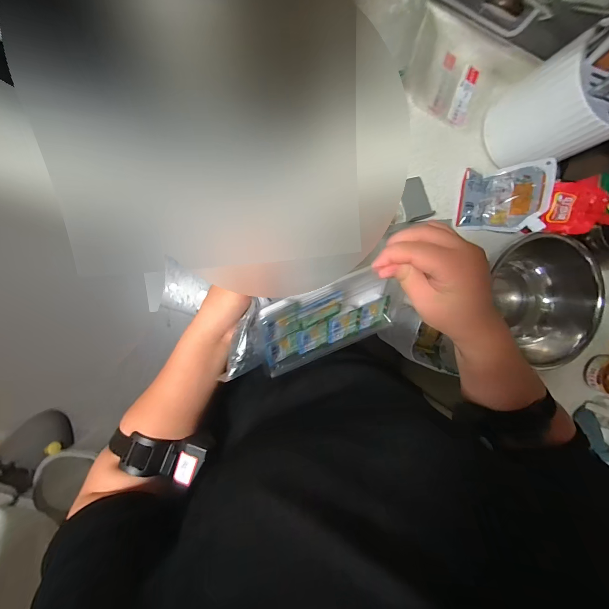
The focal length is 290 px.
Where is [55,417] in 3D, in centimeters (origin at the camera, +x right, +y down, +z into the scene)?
(-96.9, 44.1, 111.3)

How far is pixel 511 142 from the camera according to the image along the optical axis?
0.60m

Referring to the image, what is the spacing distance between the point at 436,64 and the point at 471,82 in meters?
0.10

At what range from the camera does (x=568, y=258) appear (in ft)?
2.02

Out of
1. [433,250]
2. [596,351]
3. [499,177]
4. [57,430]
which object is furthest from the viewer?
[57,430]

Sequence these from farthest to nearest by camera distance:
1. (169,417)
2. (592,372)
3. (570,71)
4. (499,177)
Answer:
(592,372), (499,177), (570,71), (169,417)

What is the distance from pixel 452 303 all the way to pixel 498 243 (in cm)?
62.2

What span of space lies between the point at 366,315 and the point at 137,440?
27.4 centimetres

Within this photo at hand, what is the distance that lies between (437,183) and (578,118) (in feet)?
0.78

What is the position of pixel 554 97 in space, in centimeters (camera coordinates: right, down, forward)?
(44.0, -36.4, 50.3)

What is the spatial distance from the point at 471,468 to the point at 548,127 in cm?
61.5

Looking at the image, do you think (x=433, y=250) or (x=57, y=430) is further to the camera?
(x=57, y=430)

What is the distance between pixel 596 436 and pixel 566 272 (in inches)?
16.43

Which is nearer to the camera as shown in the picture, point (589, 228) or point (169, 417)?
point (169, 417)

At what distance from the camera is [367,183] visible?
2.121 ft

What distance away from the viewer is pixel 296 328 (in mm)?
277

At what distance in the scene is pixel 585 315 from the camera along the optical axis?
2.047 ft

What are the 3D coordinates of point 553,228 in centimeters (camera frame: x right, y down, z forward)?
(52.0, -15.8, 59.5)

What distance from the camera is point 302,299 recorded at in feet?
0.83

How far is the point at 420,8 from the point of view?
0.55 meters

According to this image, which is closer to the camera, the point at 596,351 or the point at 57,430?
the point at 596,351

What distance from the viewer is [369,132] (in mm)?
598

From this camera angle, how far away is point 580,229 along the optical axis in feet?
1.83
